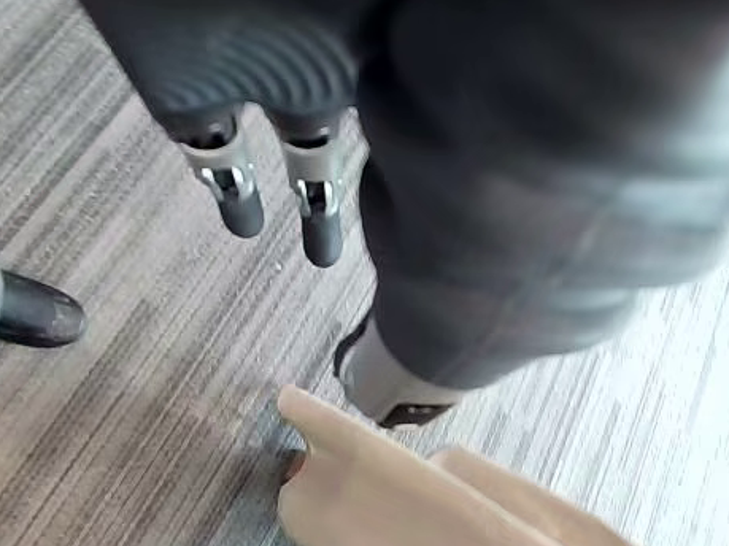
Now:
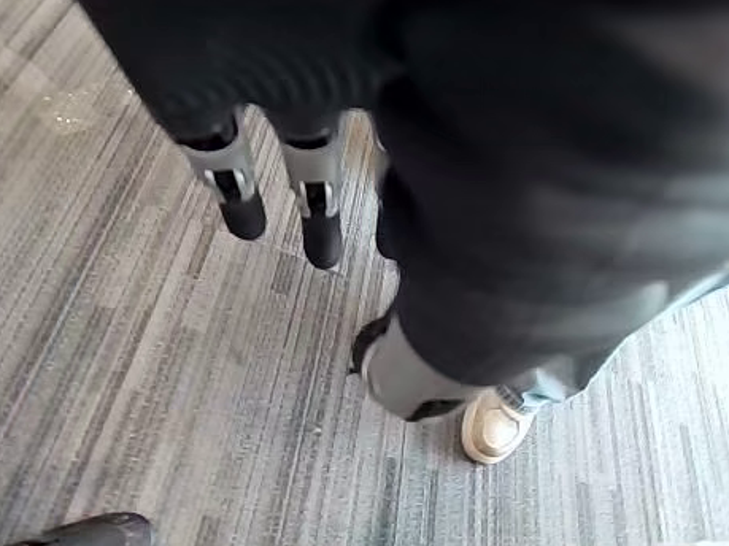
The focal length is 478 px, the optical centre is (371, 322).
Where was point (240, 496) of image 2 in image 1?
[183, 295]
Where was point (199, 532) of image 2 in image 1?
[134, 311]
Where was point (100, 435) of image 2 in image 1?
[62, 183]
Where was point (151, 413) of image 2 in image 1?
[119, 183]
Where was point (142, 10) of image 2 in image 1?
on the gripper
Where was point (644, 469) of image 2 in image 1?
[564, 423]
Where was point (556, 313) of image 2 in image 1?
on the gripper
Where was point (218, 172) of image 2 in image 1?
on the gripper
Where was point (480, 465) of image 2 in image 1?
hidden
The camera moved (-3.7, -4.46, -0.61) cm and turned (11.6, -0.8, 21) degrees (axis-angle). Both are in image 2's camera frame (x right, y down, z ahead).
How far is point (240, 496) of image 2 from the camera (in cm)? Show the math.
Same point in image 1: (183, 295)
Lens distortion: small
With the camera's turn undone = (183, 295) rotated by (-11.6, 0.8, -21) degrees = (207, 460)
Parallax in y = 460 - 496 = -36 px
Pixels from centre = 460 - 322 = 138 px
Depth = (focal length * move down - pixels from centre * move ahead) / parallax = (478 * (-4.46) - 138 * (-0.61)) / (-36) = (-2131.88 - (-84.18)) / (-36) = -2047.7 / (-36) = 56.9 cm
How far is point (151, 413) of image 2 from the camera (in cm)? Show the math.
Same point in image 1: (119, 183)
Lens distortion: small
With the camera's turn undone = (119, 183) rotated by (-11.6, 0.8, -21) degrees = (117, 376)
Parallax in y = 376 - 413 = -37 px
Pixels from centre = 376 - 322 = 54 px
Depth = (focal length * move down - pixels from centre * move ahead) / parallax = (478 * (-4.46) - 54 * (-0.61)) / (-37) = (-2131.88 - (-32.94)) / (-37) = -2098.94 / (-37) = 56.7 cm
